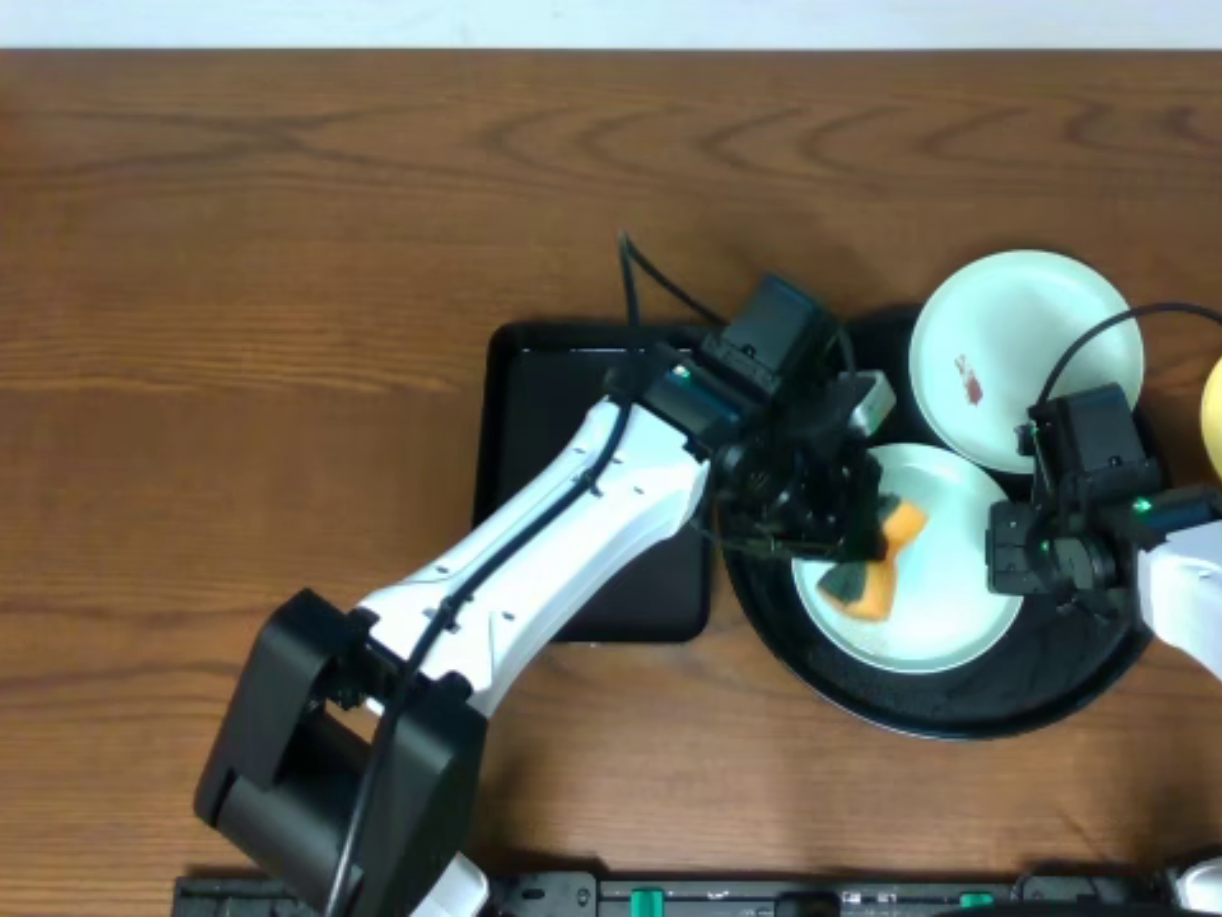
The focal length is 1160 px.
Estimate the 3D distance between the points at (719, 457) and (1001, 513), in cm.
31.7
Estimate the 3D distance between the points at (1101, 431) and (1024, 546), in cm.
14.0
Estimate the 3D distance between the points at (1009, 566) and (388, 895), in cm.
49.8
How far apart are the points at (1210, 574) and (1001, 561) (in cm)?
23.9
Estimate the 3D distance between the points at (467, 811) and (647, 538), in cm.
15.0
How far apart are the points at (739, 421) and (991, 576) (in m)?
0.31
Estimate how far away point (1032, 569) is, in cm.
81.4
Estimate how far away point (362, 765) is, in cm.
47.5
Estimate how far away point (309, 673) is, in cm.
43.5
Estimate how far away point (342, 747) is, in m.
0.48
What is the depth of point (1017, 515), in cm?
81.7
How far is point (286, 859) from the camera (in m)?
0.46
